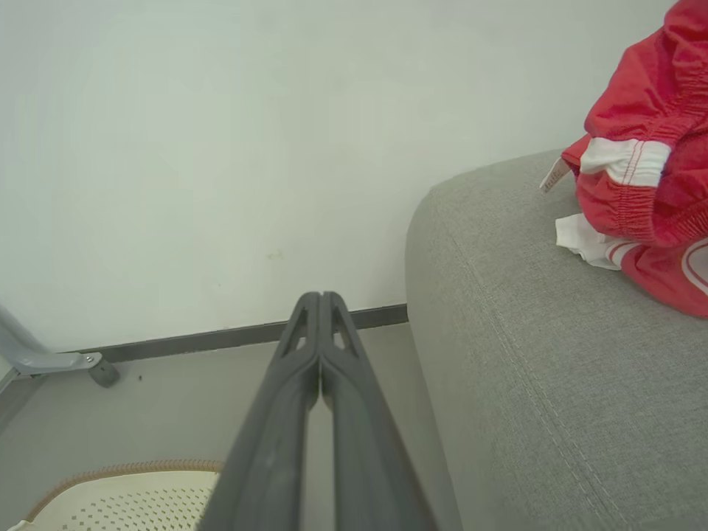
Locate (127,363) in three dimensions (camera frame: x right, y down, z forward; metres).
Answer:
(-0.525, 0.228, 0.795)

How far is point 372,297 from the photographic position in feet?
2.368

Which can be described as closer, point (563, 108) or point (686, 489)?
point (686, 489)

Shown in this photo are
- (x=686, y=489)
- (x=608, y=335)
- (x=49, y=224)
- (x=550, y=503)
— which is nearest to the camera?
(x=686, y=489)

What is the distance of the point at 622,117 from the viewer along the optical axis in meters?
0.222

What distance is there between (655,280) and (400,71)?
0.407m

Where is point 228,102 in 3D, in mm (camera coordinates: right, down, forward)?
(-179, -234, 522)

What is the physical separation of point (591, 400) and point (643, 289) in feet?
0.307

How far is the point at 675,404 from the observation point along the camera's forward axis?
19.1cm

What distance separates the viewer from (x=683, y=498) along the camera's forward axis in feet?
0.529

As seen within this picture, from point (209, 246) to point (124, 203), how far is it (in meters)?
0.155

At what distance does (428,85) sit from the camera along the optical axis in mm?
517

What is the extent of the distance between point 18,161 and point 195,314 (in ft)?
1.290

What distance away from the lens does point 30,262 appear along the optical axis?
0.659 m

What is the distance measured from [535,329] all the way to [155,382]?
75.8 cm

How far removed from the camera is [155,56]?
488mm

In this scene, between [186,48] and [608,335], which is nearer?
[608,335]

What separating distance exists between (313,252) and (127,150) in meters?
0.338

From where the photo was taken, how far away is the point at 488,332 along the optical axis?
289mm

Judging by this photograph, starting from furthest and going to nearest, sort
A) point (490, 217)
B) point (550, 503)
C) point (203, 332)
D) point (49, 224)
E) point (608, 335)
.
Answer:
point (203, 332) → point (49, 224) → point (490, 217) → point (608, 335) → point (550, 503)

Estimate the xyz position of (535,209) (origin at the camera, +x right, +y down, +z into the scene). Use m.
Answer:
(0.178, -0.054, 0.362)

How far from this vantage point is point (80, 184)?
0.580 meters

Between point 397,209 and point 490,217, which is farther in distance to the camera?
point 397,209
